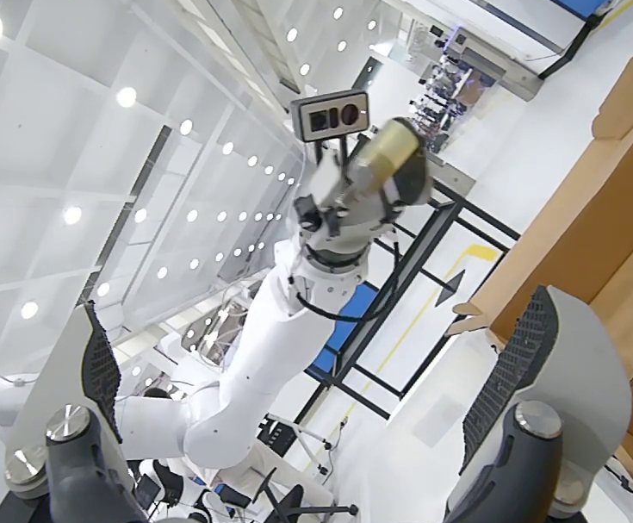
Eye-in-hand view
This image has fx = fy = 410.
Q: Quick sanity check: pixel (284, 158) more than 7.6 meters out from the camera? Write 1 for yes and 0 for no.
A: 0
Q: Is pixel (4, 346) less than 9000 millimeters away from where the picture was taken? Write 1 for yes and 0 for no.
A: 1
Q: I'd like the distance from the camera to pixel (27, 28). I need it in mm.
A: Its depth is about 2783 millimeters.
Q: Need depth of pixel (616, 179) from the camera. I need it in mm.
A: Looks like 411 millimeters.
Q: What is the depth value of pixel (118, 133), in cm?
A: It's roughly 390.9 centimeters from the lens.
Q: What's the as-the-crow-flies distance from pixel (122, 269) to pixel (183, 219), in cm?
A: That's roughly 94.6 centimeters.
